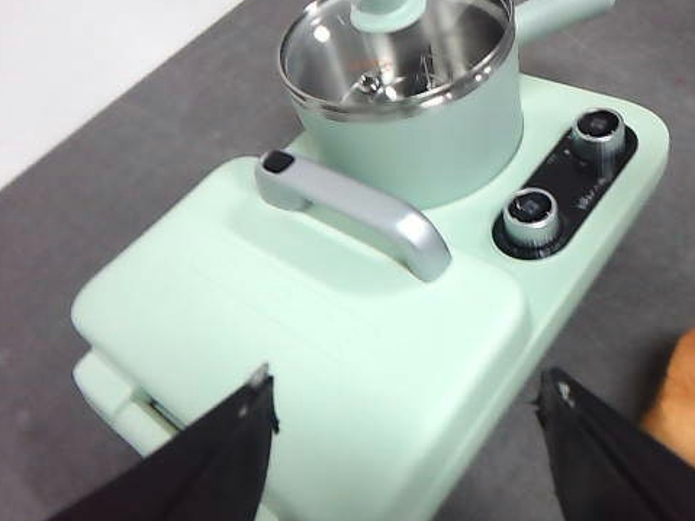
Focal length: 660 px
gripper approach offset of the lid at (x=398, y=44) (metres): 0.340
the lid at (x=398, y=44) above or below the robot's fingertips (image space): above
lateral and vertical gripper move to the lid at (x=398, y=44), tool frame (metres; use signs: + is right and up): (-0.007, 0.037)
